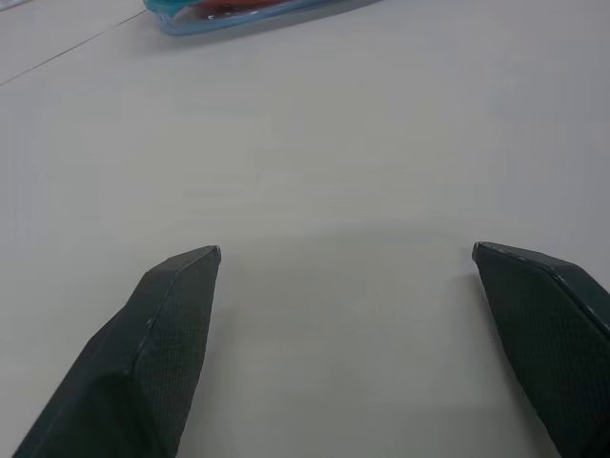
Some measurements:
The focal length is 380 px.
### Is point (483, 278) at less than 14 centimetres from the camera?
yes

### What is the distance between the camera and point (284, 265) in centimeters? No need to be exact.
around 11 centimetres

### Camera distance of point (517, 330) in centimeters? No need to be exact.
around 8 centimetres

### For point (149, 299) and point (406, 370), which is farther from the camera?
point (406, 370)

### point (502, 333) further than 5.9 centimetres from cam
yes

